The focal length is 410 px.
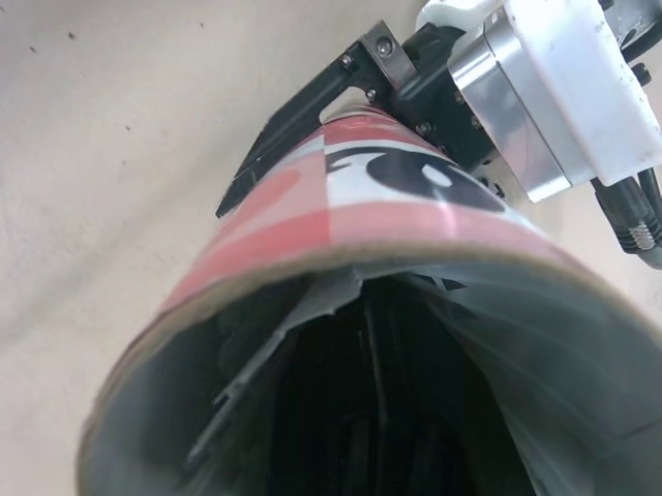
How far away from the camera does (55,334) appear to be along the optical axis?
160mm

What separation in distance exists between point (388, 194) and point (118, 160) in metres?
0.138

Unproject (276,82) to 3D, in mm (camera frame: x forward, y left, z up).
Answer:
(171, 23, 71)

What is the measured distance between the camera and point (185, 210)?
168 mm

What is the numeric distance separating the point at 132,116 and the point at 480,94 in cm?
13.0

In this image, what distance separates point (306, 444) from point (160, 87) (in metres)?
0.148

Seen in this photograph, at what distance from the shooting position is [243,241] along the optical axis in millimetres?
53

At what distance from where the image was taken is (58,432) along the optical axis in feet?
0.551

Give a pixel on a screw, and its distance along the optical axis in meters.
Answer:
[384, 47], 0.115 meters

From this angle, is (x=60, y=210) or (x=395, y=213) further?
(x=60, y=210)

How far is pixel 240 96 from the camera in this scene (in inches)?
6.58

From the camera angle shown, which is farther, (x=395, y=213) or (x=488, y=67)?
(x=488, y=67)

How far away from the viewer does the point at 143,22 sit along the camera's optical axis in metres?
0.150

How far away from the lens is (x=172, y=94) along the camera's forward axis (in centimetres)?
15.8

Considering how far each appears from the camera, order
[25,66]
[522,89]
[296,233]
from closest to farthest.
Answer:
1. [296,233]
2. [522,89]
3. [25,66]

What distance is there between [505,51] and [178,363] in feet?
0.256

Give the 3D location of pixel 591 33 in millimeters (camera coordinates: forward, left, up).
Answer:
(71, -46, 38)

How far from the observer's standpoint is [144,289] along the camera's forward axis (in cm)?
16.8
